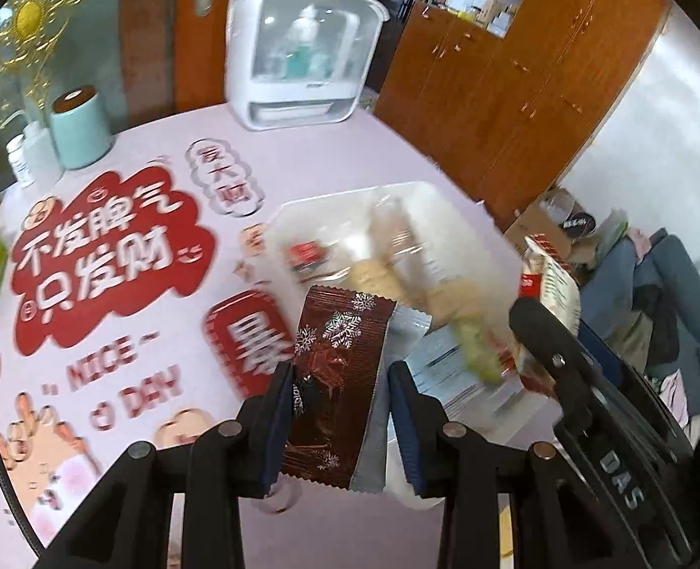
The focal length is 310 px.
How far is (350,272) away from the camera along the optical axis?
360 mm

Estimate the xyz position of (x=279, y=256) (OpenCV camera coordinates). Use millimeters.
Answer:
(-65, -26, 281)

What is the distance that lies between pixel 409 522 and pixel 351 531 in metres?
0.063

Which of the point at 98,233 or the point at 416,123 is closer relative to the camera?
the point at 98,233

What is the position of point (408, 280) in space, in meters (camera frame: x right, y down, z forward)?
(0.066, -0.005, 0.347)

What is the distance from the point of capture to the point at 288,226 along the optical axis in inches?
13.36

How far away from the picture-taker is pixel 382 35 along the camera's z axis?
7.230 ft

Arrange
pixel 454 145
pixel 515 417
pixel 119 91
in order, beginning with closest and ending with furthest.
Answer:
pixel 515 417 → pixel 119 91 → pixel 454 145

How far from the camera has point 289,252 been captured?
0.355 meters

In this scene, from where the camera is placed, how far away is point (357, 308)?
113 millimetres

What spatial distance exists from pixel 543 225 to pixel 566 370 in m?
1.596

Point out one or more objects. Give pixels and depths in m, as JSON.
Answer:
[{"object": "brown snowflake-print snack packet", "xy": [337, 385], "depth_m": 0.106}, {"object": "bench", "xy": [199, 154], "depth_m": 0.452}]

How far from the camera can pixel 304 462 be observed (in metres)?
0.100

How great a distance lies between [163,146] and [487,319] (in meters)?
0.601

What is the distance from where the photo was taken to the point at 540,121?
128.4 cm

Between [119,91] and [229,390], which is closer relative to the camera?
[229,390]

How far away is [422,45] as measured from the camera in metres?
1.569

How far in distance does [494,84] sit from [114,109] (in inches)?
71.82
